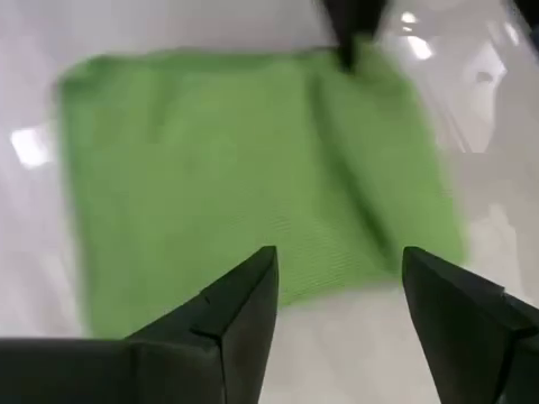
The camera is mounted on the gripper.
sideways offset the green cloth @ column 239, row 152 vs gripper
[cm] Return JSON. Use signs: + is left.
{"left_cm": 5.0}
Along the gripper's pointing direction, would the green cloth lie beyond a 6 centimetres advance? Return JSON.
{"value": true}
